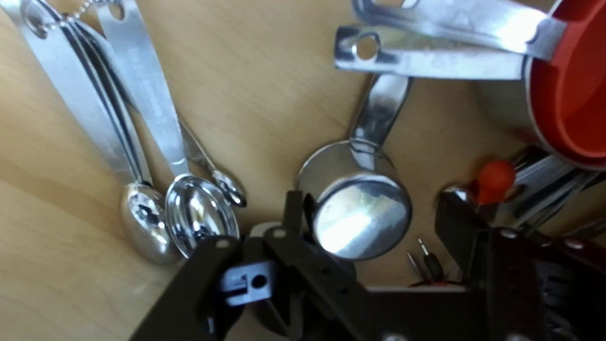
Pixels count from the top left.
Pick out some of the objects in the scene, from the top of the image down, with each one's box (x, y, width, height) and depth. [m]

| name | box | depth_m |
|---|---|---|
| metal measuring spoon | [95, 0, 144, 257] | 0.164 |
| red measuring cup | [530, 0, 76, 163] | 0.164 |
| metal measuring spoon | [64, 23, 117, 241] | 0.168 |
| metal measuring cup | [296, 74, 116, 186] | 0.152 |
| metal measuring spoon | [181, 122, 66, 85] | 0.172 |
| black precision screwdriver | [418, 238, 27, 46] | 0.201 |

